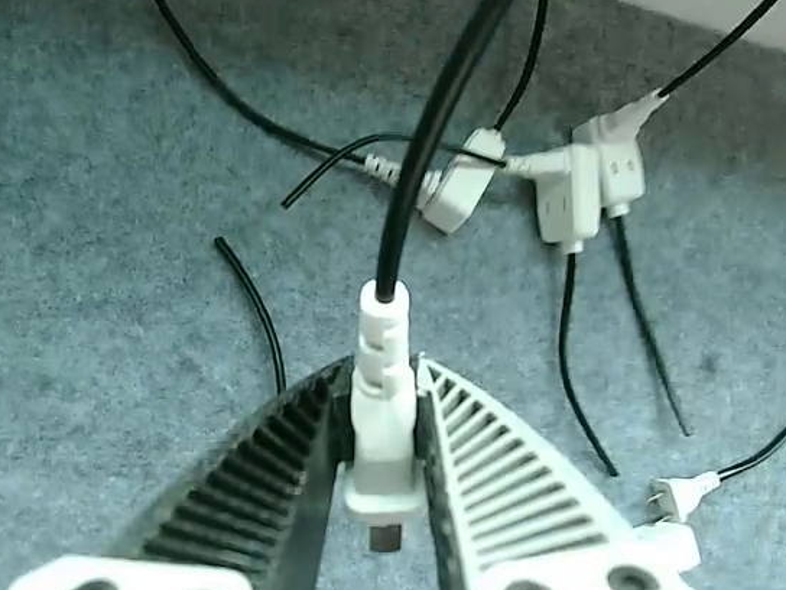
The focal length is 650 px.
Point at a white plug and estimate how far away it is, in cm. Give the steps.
Position in the image: (383, 489)
Opposite edges: (351, 409), (415, 409)
Apparent size = 415 - 351 = 64 px
Actual size ≈ 1.2 cm
Depth = focal length · actual size / apparent size = 650 · 1.2 / 64 = 12.2 cm
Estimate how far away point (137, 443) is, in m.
0.28
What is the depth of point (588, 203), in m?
0.34
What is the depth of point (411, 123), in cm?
35.2
